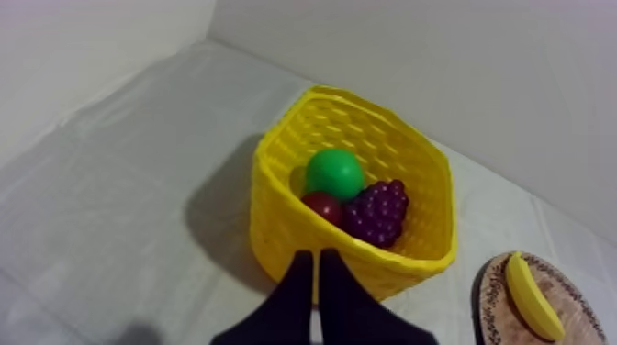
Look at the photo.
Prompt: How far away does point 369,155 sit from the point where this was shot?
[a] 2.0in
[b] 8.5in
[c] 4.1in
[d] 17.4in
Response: d

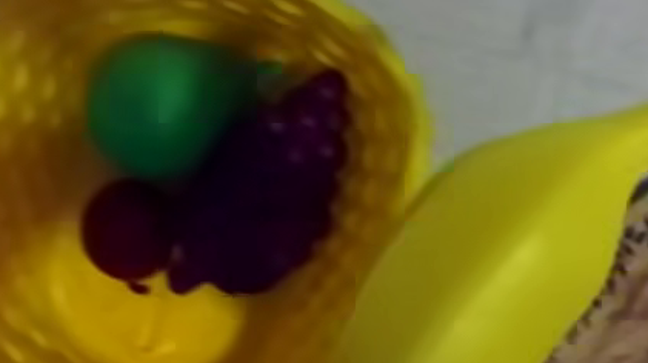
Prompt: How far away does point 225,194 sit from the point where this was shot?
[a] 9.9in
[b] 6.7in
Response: a

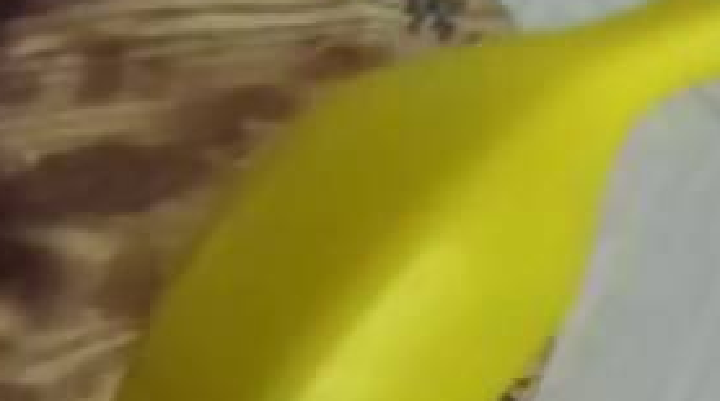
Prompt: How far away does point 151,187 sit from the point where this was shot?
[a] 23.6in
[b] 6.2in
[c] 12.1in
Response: c

